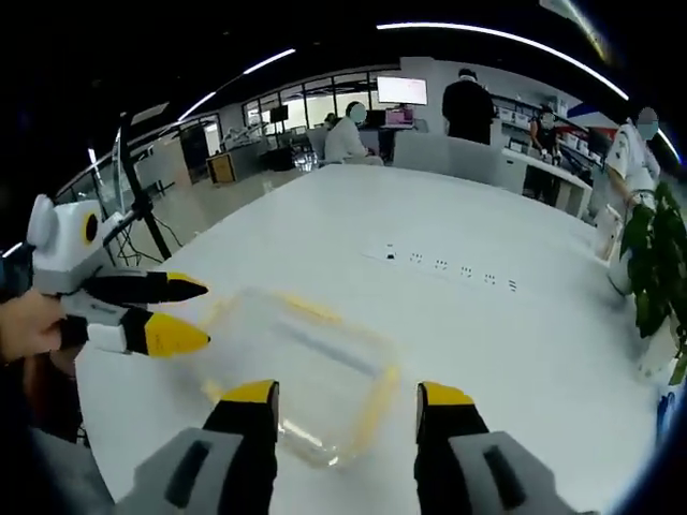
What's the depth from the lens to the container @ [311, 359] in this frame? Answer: 230 mm.
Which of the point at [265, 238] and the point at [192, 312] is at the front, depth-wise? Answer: The point at [192, 312].
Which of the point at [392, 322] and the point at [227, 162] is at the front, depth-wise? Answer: The point at [392, 322].
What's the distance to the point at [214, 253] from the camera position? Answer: 422 mm.
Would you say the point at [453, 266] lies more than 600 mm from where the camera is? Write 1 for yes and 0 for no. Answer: 0
